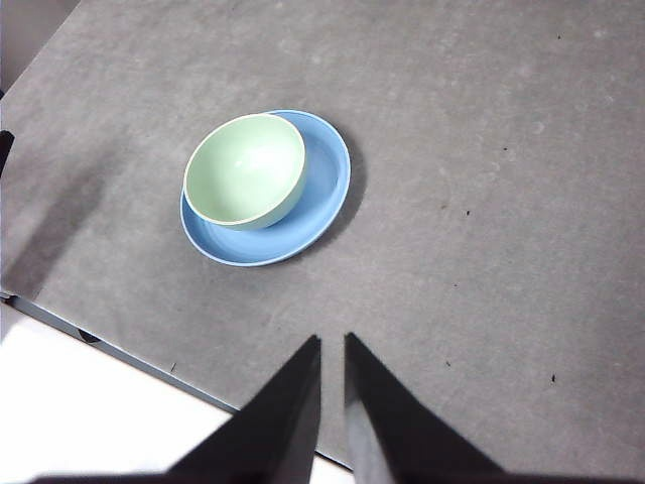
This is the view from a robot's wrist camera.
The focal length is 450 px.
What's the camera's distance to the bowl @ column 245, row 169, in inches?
20.5 inches
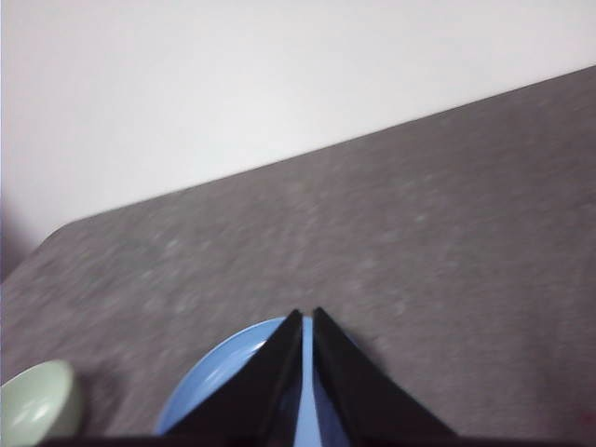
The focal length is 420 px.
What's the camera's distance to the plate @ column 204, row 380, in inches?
16.2 inches
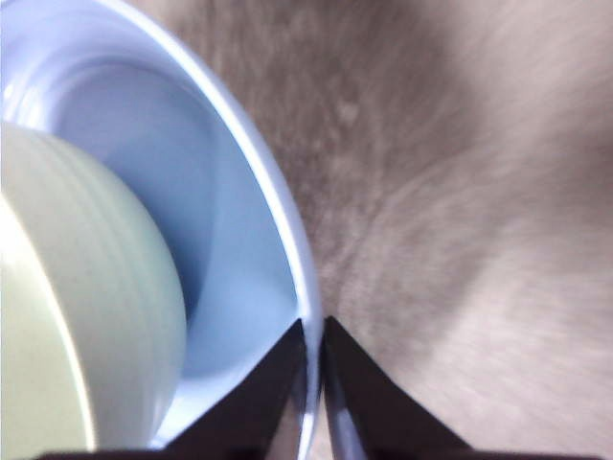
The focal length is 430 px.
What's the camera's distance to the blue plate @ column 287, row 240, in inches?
4.3 inches
